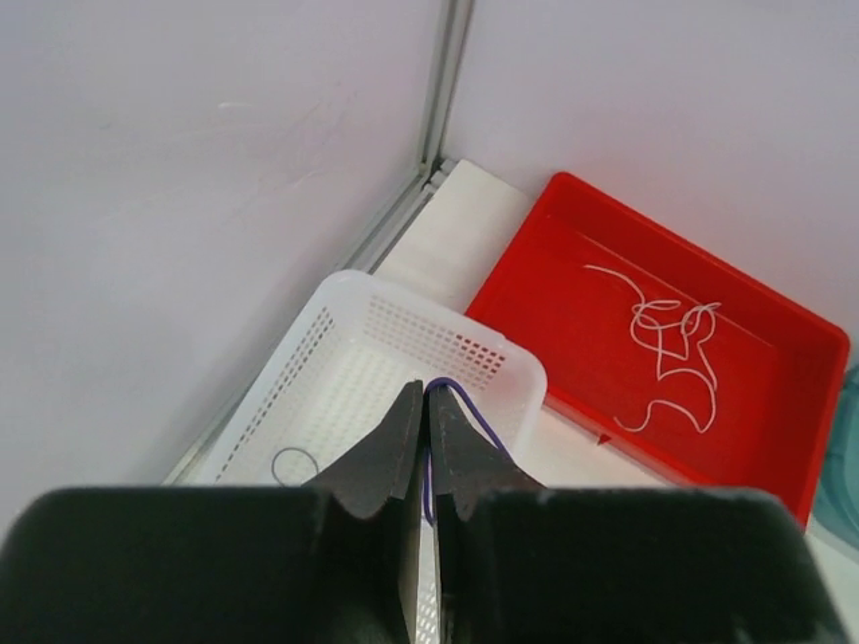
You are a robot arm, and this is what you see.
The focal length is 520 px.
(1) What is the longest dimension of the red tray at [776, 356]?
A: 36.1 in
B: 17.2 in
C: 8.2 in
Solution: B
